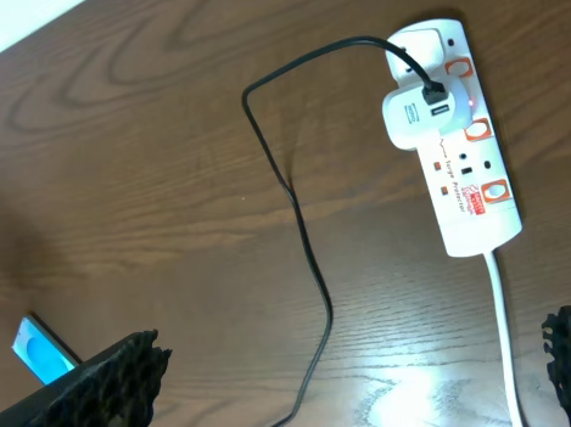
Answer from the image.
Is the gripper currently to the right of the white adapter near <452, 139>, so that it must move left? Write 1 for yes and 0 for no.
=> 0
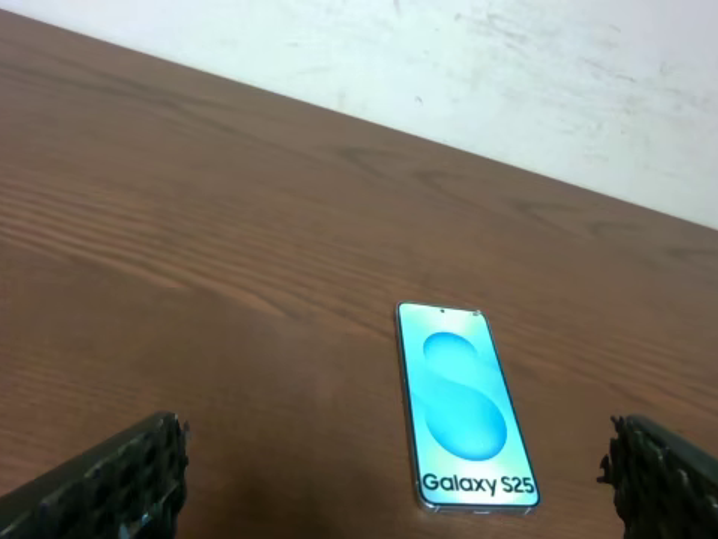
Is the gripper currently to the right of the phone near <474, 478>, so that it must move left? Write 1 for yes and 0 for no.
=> 0
